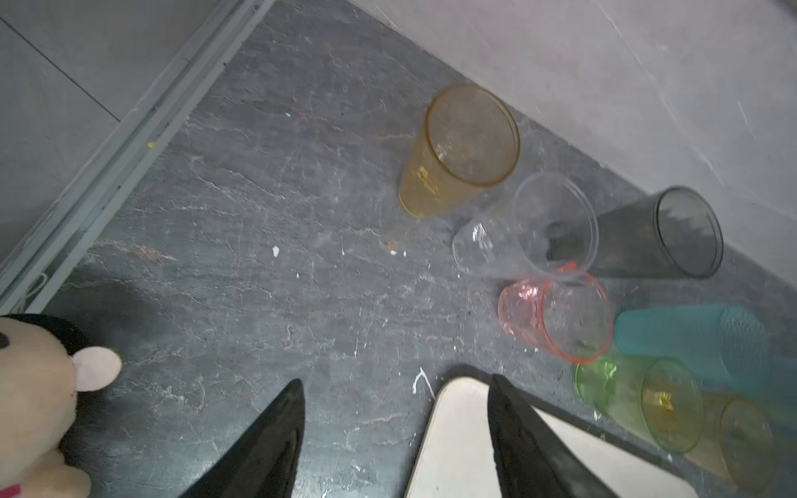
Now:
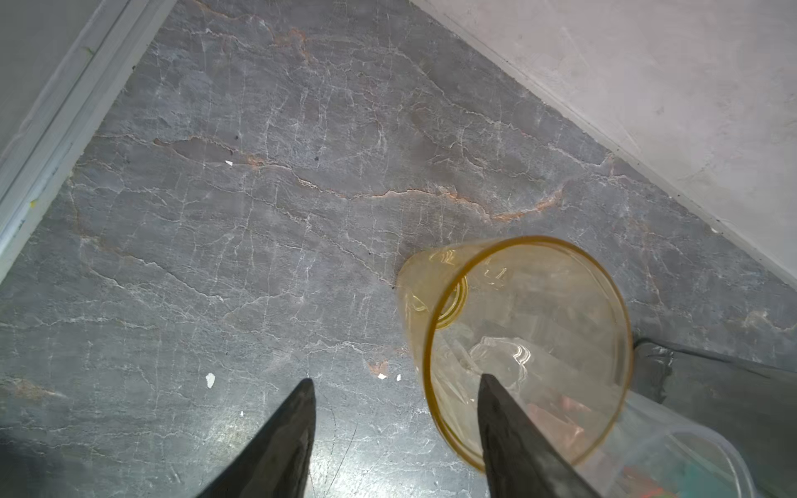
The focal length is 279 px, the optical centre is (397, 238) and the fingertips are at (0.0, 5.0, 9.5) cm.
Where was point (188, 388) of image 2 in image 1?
[260, 256]
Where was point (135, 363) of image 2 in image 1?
[225, 238]
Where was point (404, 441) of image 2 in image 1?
[412, 299]
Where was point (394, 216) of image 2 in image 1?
[393, 149]
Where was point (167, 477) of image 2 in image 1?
[244, 320]
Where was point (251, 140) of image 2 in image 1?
[301, 102]
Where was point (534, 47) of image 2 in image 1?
[470, 55]
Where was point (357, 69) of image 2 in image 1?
[365, 65]
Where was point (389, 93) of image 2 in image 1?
[385, 78]
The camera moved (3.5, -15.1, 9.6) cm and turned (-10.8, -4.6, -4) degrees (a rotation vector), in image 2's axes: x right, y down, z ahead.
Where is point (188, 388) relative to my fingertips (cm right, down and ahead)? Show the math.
In image 1: (260, 256)
Lens distortion: small
Without the rotation = (260, 256) rotated by (10.8, 4.6, 4) degrees = (287, 195)
Disparity in y = 195 - 388 = -193 px
Pixels from centre = 195 - 238 = -43 px
Depth = (focal length * move down - pixels from centre * move ahead) / disparity = (279 * (-15.1) - (-43) * 9.6) / (-193) = (-4212.9 - (-412.8)) / (-193) = -3800.1 / (-193) = 19.7 cm
Right of the camera ~ -14.8 cm
Down from the camera ~ 10.0 cm
From the fingertips = (right, down, depth) - fingertips = (-14.8, 10.0, 19.7) - (0.0, 5.0, 9.5) = (-14.8, 5.0, 10.2) cm
Between the fingers? no
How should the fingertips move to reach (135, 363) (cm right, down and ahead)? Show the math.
In image 1: (225, 238)
Lens distortion: small
Without the rotation = (225, 238) rotated by (10.8, 4.6, 4) degrees = (253, 175)
Disparity in y = 175 - 363 = -188 px
Pixels from centre = 175 - 238 = -63 px
Depth = (focal length * move down - pixels from centre * move ahead) / disparity = (279 * (-15.1) - (-63) * 9.6) / (-188) = (-4212.9 - (-604.8)) / (-188) = -3608.1 / (-188) = 19.2 cm
Right of the camera ~ -18.1 cm
Down from the camera ~ 8.0 cm
From the fingertips = (right, down, depth) - fingertips = (-18.1, 8.0, 19.2) - (0.0, 5.0, 9.5) = (-18.1, 3.0, 9.7) cm
Between the fingers? no
